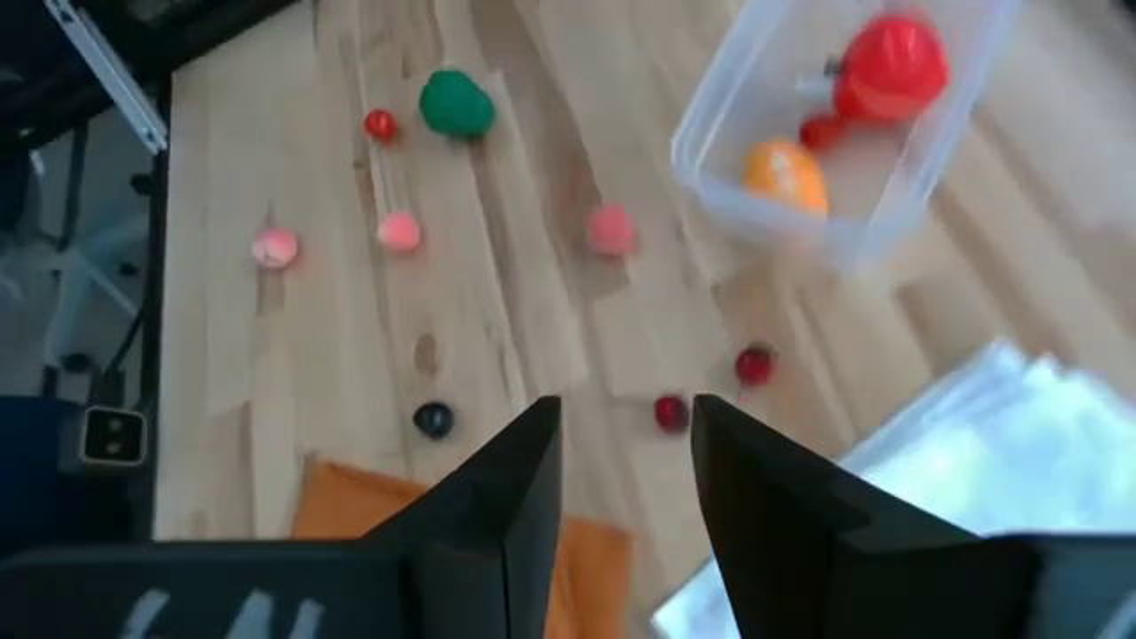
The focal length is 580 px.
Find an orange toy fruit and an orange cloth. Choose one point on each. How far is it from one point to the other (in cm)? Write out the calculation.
Orange toy fruit: at (783, 169), depth ≈ 32.4 cm
Orange cloth: at (348, 496), depth ≈ 38.5 cm
Offset in the image plane ≈ 33.7 cm
Depth offset = 38.5 - 32.4 = 6.1 cm
Total distance = sqrt(offset in the image plane^2 + depth offset^2) = sqrt(33.7^2 + 6.1^2) = 34.2 cm
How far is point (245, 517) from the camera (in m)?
0.409
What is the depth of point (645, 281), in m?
0.372
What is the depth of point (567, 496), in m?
0.343
